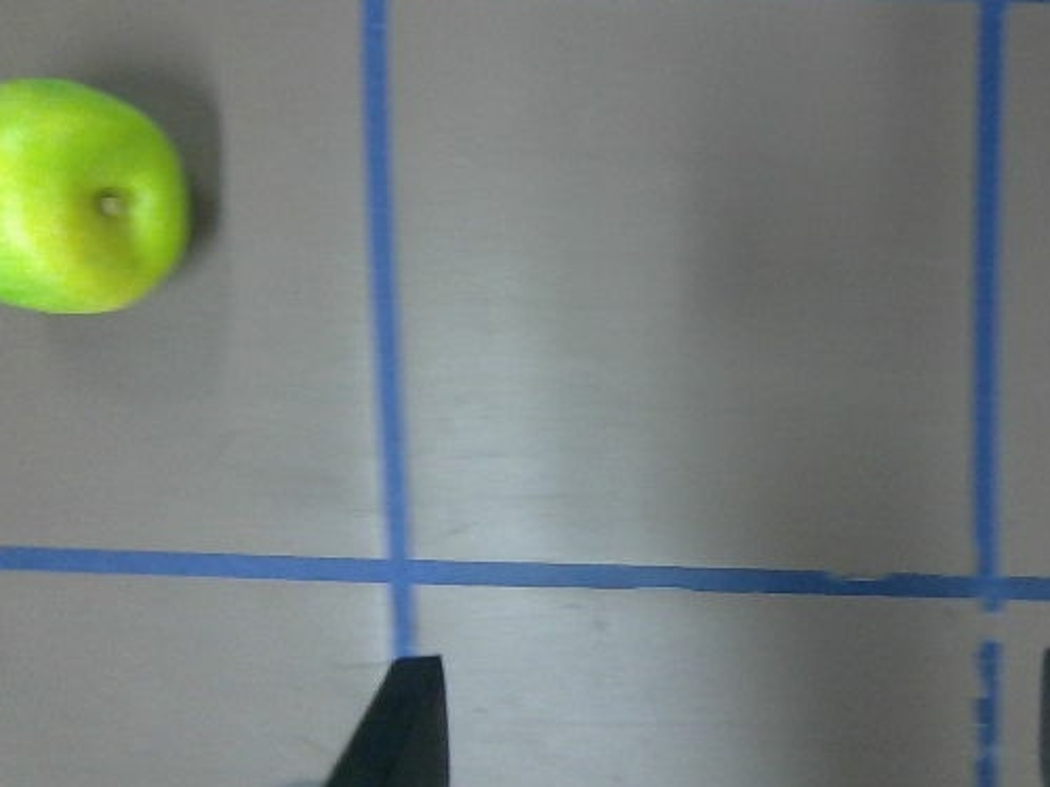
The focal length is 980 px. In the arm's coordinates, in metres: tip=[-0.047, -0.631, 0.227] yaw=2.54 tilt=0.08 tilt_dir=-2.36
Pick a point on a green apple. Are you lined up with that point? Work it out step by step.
Green apple: pixel (83, 177)
Going straight down, the gripper lands at: (689, 447)
Offset right in the image ≈ -0.203 m
Offset up in the image ≈ 0.105 m
Image right, in the arm's axes = (cos(yaw), sin(yaw)) = (cos(2.54), sin(2.54)) = (-0.824, 0.566)
Image up, in the arm's axes = (-sin(yaw), cos(yaw)) = (-0.566, -0.824)
Move = offset right * image right + offset up * image up = -0.203 * (-0.824, 0.566) + 0.105 * (-0.566, -0.824) = (0.108, -0.201) m
Goal = tip + move = (-0.047, -0.631) + (0.108, -0.201) = (0.061, -0.832) m
Length of the move = sqrt(0.108^2 + (-0.201)^2) = 0.228 m
Lined up (within 0.02 m)? 0.228 >= 0.02, so no
